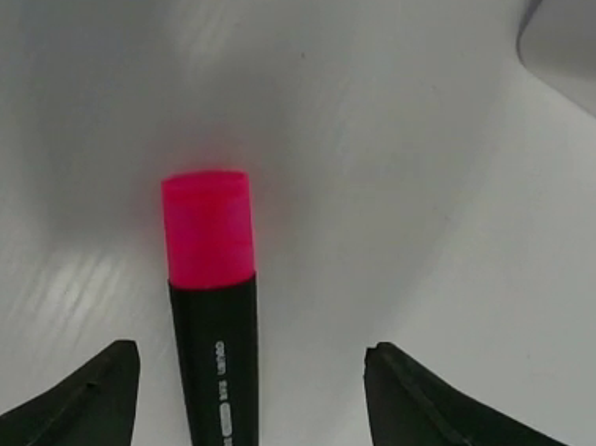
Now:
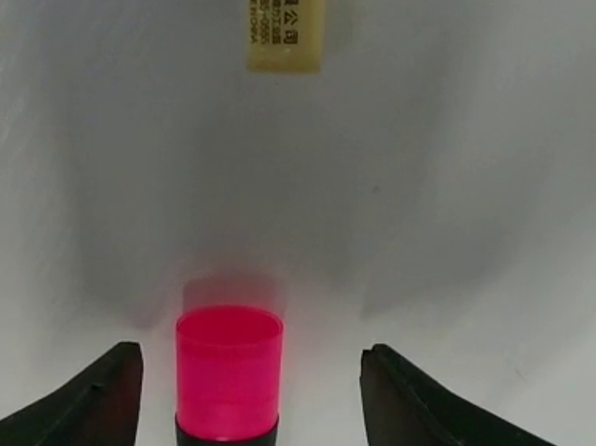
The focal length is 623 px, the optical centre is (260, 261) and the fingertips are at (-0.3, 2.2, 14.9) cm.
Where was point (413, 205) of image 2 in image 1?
[334, 67]
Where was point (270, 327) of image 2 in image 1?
[237, 176]
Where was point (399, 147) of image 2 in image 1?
[316, 16]
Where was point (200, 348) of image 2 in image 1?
[181, 193]
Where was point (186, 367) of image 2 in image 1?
[172, 218]
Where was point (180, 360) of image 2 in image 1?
[166, 211]
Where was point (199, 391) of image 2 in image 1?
[185, 241]
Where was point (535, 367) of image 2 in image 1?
[456, 209]
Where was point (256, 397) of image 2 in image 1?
[235, 241]
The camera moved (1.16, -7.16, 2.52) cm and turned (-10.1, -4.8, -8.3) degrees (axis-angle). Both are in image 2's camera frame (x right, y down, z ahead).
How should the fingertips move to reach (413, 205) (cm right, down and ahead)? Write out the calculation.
In image 1: (334, 67)
Lens distortion: small
Without the rotation = (334, 67) rotated by (10.1, 4.8, 8.3) degrees = (433, -48)
Shift in y = -48 - 205 = -253 px
Pixels from centre = -48 - 261 = -309 px
Depth = (focal length * move down - pixels from centre * move ahead) / shift = (623 * (-7.16) - (-309) * 2.52) / (-253) = (-4460.68 - (-778.68)) / (-253) = -3682 / (-253) = 14.6 cm
Right of the camera = (x - centre x) * depth / focal length = (413 - 260) * 14.6 / 623 = 3.6 cm
Down from the camera = (y - centre y) * depth / focal length = (205 - 261) * 14.6 / 623 = -1.3 cm
Offset = (right, down, depth) - fingertips = (3.6, -1.3, 14.6) - (-0.3, 2.2, 14.9) = (3.9, -3.5, -0.3) cm
Would closing now pinch that exact spot? no
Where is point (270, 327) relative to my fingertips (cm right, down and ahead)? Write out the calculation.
In image 1: (237, 176)
Lens distortion: small
Without the rotation = (237, 176) rotated by (10.1, 4.8, 8.3) degrees = (311, 62)
Shift in y = 62 - 327 = -265 px
Pixels from centre = 62 - 261 = -199 px
Depth = (focal length * move down - pixels from centre * move ahead) / shift = (623 * (-7.16) - (-199) * 2.52) / (-265) = (-4460.68 - (-501.48)) / (-265) = -3959.2 / (-265) = 14.9 cm
Right of the camera = (x - centre x) * depth / focal length = (270 - 260) * 14.9 / 623 = 0.2 cm
Down from the camera = (y - centre y) * depth / focal length = (327 - 261) * 14.9 / 623 = 1.6 cm
Offset = (right, down, depth) - fingertips = (0.2, 1.6, 14.9) - (-0.3, 2.2, 14.9) = (0.5, -0.6, 0.0) cm
Would closing now pinch that exact spot? yes
